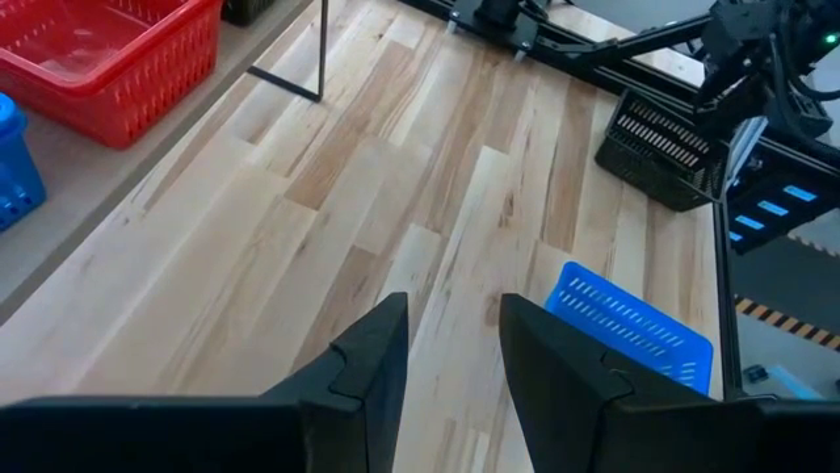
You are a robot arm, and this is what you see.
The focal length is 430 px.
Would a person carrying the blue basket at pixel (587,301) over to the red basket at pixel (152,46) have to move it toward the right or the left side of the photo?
Left.
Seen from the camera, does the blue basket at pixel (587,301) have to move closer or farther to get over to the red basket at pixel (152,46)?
Closer.
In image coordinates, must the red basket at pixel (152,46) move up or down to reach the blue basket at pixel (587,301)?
Down.
